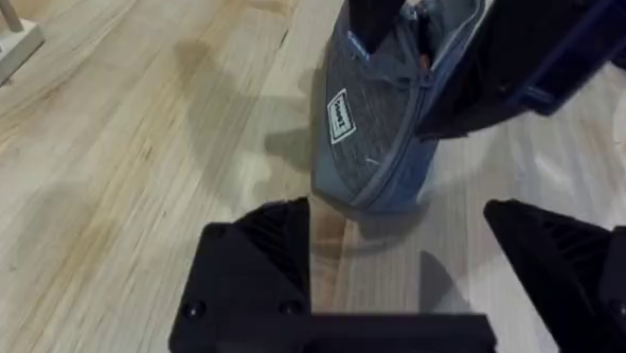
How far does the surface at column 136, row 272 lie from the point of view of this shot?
Around 22.2 centimetres.
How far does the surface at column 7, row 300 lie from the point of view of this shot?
Around 20.1 centimetres.
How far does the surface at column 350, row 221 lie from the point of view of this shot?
Around 27.1 centimetres.
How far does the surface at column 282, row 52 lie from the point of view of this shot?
Around 35.6 centimetres.
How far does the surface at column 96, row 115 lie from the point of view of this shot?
Around 27.7 centimetres.
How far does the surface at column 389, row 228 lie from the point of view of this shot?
Around 27.5 centimetres.
